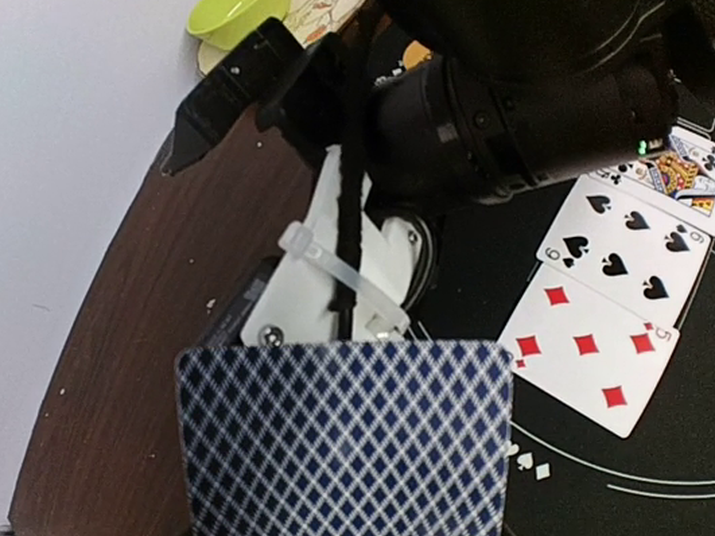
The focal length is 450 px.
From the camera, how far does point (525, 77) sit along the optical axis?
93 millimetres

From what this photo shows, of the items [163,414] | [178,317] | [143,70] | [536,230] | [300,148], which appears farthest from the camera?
[143,70]

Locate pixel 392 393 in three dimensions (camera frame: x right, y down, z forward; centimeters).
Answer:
(0.5, 1.9, 6.8)

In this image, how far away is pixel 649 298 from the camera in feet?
0.663

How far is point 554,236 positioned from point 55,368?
1.537ft

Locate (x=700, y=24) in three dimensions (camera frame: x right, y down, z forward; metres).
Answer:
(0.089, -0.064, 0.084)

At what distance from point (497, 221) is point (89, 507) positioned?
0.399 m

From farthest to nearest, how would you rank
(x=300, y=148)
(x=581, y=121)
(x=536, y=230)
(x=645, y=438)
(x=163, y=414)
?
(x=163, y=414)
(x=536, y=230)
(x=645, y=438)
(x=300, y=148)
(x=581, y=121)

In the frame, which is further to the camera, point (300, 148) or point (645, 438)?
point (645, 438)

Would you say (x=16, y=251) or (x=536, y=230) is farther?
(x=16, y=251)

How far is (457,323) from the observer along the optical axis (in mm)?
243

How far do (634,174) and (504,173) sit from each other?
0.146 m

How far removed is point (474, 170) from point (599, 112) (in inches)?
1.73

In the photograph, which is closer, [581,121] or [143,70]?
[581,121]

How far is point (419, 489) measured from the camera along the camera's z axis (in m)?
0.067

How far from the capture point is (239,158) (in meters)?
0.370

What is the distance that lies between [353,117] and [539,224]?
14.1 cm

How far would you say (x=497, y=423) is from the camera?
6.9 centimetres

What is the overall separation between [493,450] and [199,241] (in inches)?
12.91

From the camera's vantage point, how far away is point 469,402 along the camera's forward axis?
0.225 ft

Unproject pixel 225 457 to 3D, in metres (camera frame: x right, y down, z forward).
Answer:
(-0.021, 0.030, 0.066)

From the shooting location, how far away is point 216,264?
337 mm

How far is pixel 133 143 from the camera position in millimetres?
411
